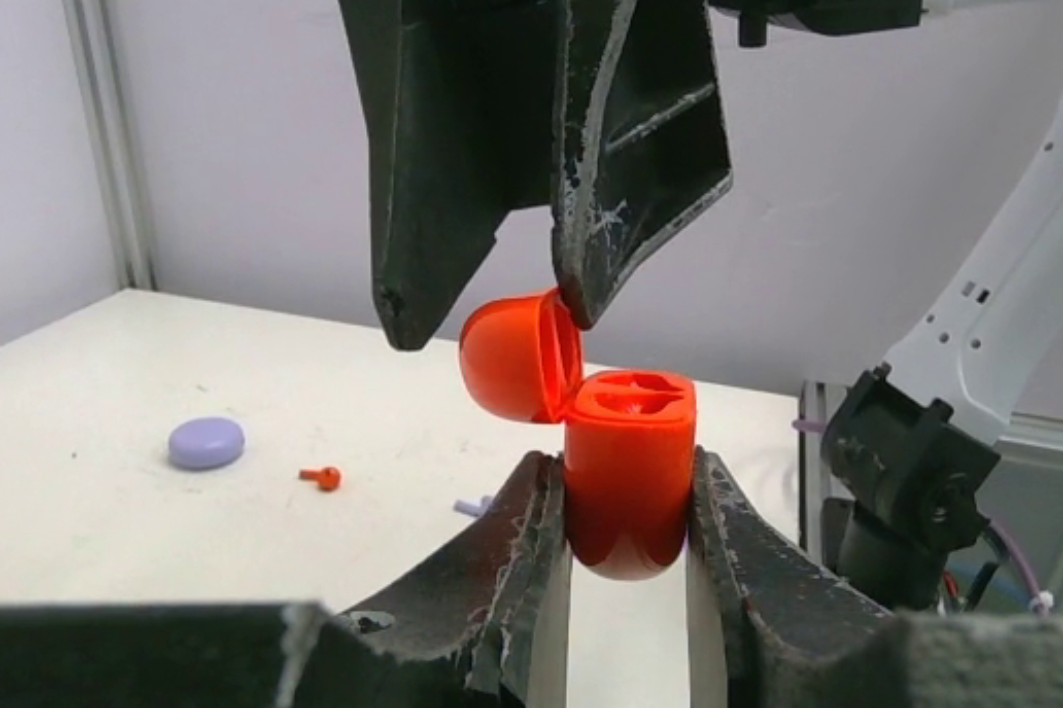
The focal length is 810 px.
How wide should I open the fingers to get around the lid located at (522,357)?
-> 2.1 cm
The lid located at (522,357) — depth?
(A) 21.9 cm
(B) 6.8 cm
(C) 3.8 cm
(D) 12.3 cm
-> (D) 12.3 cm
